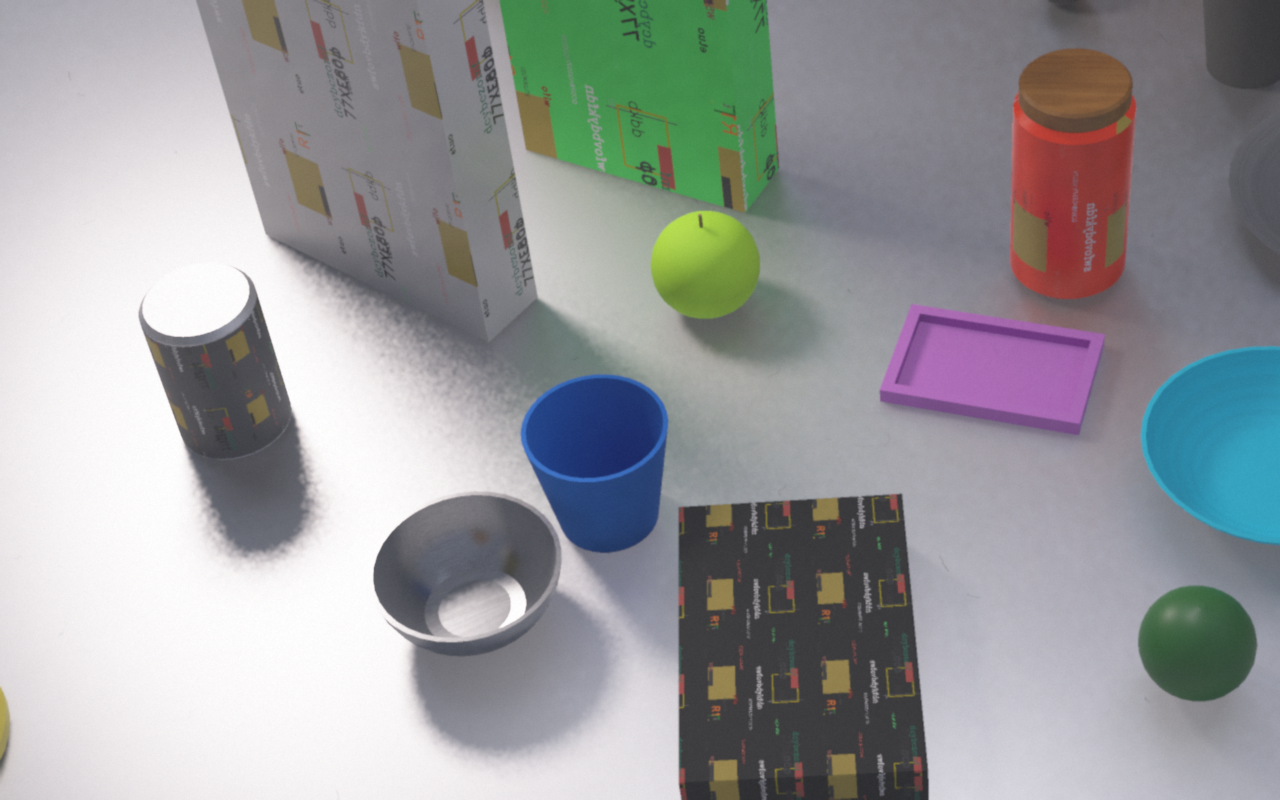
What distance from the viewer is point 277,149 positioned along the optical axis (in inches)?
58.62

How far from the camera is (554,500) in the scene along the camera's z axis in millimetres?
1307

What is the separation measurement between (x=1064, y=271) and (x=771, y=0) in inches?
15.89

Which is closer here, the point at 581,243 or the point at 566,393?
the point at 566,393

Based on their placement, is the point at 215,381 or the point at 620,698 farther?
the point at 215,381

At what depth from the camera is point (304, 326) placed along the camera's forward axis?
4.938ft

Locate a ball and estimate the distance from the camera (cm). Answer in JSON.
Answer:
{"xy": [1197, 643], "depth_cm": 117.5}

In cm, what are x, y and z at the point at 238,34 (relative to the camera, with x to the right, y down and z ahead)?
(-25.8, -23.5, 142.7)

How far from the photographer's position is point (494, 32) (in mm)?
1719

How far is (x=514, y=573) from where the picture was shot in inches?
52.10

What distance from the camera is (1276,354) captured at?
4.437 feet

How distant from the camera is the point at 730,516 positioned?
1289mm

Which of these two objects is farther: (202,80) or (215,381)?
(202,80)

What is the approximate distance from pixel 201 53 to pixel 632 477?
653 mm

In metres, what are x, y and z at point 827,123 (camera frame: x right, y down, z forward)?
(0.135, -0.199, 1.600)

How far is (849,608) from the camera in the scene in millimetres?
1232

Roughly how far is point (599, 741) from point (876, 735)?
0.163 metres

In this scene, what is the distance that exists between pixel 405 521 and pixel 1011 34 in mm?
635

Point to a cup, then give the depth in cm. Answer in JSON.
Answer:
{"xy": [595, 446], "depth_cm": 135.9}
